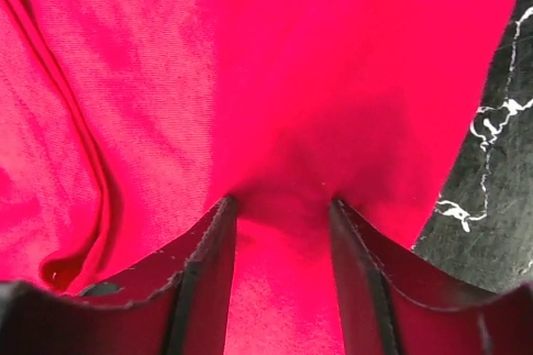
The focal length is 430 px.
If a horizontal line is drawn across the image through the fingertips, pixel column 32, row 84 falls above it.
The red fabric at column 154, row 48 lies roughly 70 mm from the fingertips.
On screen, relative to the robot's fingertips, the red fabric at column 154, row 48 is higher.
